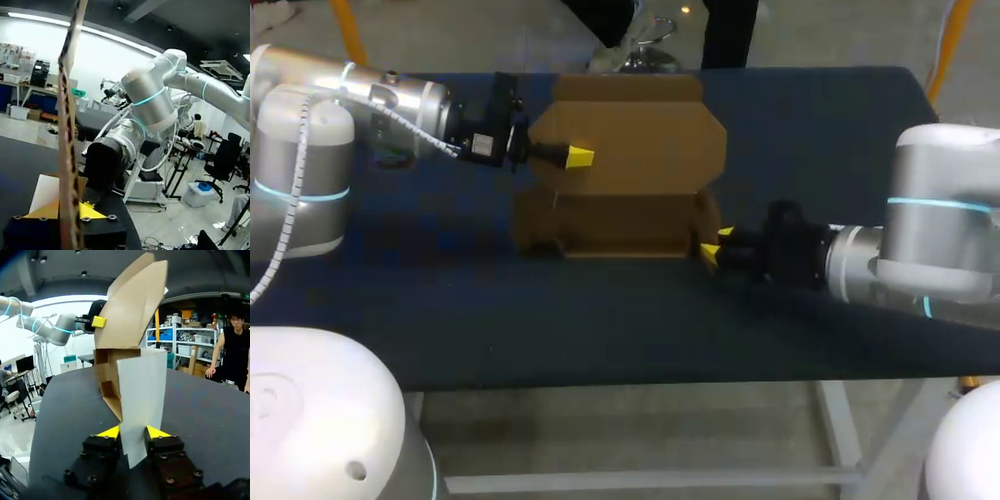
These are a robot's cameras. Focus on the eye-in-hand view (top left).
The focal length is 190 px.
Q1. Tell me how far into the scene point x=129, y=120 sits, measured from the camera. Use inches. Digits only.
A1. 20.2

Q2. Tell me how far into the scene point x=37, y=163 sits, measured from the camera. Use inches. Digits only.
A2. 20.5

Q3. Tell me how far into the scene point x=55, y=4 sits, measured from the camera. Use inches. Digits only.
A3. 145.9

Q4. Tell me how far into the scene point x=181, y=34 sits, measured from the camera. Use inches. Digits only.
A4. 194.1

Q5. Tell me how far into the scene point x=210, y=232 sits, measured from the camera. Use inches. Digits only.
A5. 71.9

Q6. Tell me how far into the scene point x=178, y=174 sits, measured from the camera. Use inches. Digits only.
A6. 123.7

